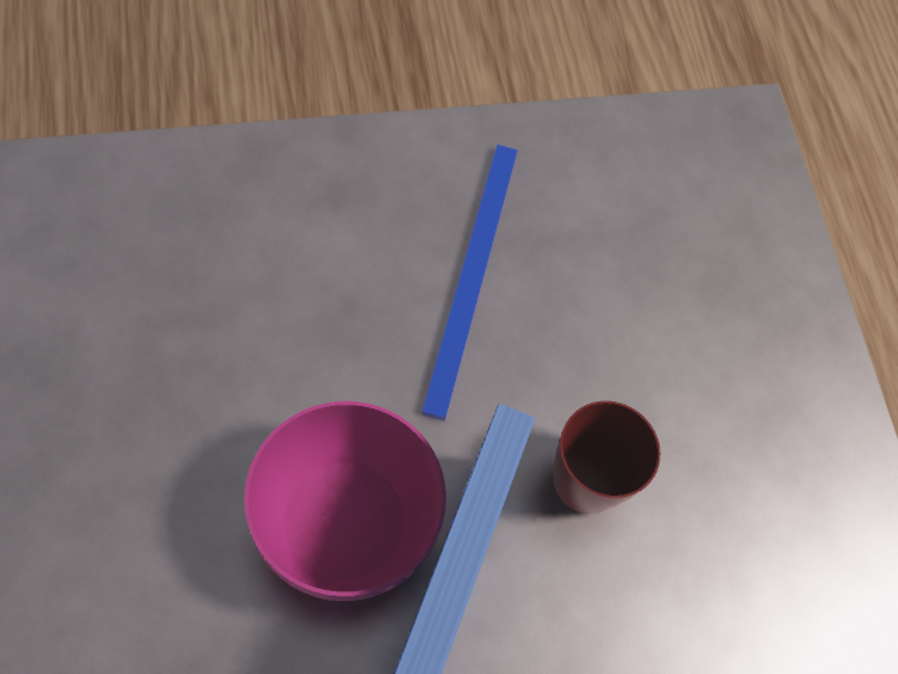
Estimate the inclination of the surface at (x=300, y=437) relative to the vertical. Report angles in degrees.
Roughly 16°

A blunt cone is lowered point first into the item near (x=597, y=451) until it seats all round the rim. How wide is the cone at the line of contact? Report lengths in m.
Roughly 0.05 m

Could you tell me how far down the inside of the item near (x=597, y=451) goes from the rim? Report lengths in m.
Roughly 0.05 m

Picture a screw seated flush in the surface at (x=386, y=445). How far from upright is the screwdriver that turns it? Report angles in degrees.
Roughly 66°

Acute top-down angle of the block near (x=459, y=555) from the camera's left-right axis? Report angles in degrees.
Roughly 69°

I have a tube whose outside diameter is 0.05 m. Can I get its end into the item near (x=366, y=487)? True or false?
True

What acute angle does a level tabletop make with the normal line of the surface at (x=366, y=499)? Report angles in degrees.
Roughly 90°

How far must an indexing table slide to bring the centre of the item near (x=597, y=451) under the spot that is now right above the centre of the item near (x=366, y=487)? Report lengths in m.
Roughly 0.15 m

